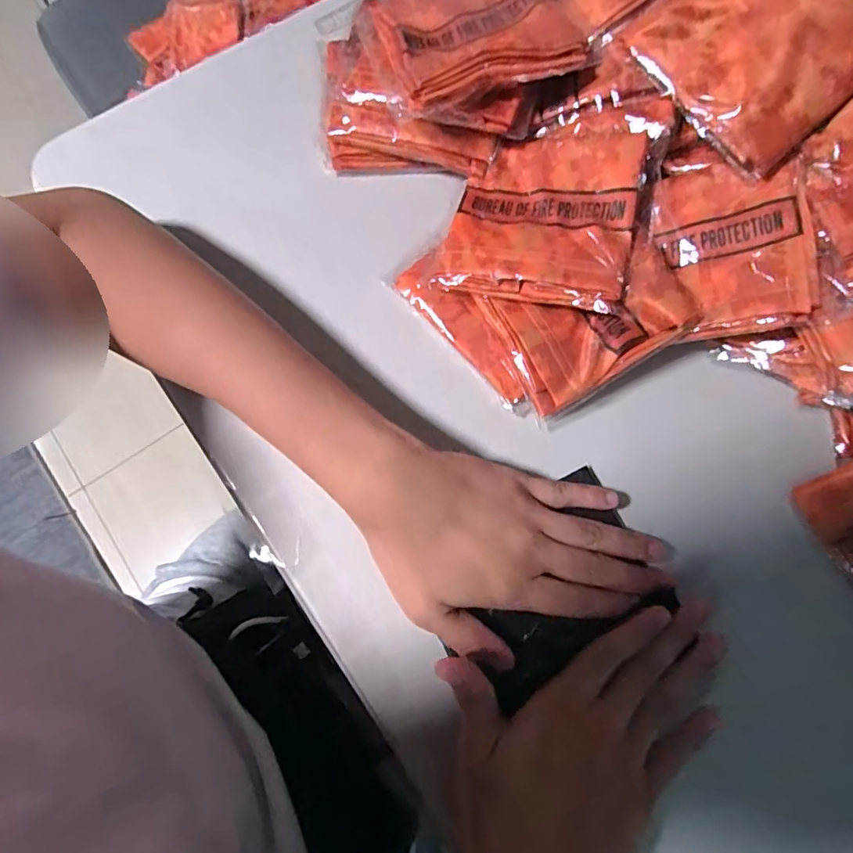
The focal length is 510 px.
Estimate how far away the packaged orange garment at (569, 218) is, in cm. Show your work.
Edges: (659, 98), (596, 312)
True span ≈ 15.1 cm
Apparent span = √((659 - 596)² + (312 - 98)²) = 223 px
Depth = focal length · true span / apparent span = 510 · 15.1 / 223 = 34.5 cm
